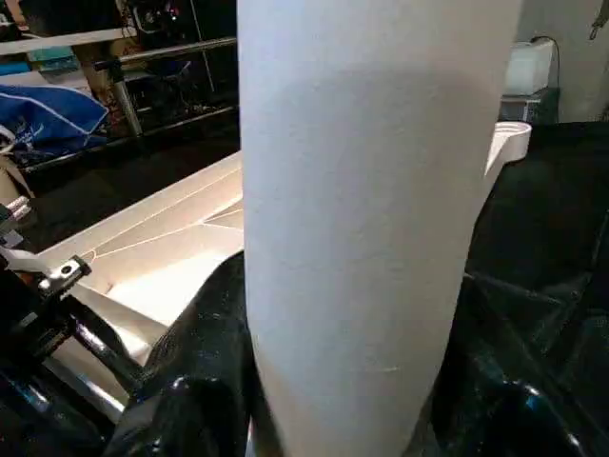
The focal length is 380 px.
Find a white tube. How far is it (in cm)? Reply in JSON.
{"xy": [371, 95], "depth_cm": 5.2}
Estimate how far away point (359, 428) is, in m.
0.074
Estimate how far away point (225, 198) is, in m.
0.450
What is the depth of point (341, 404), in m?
0.071
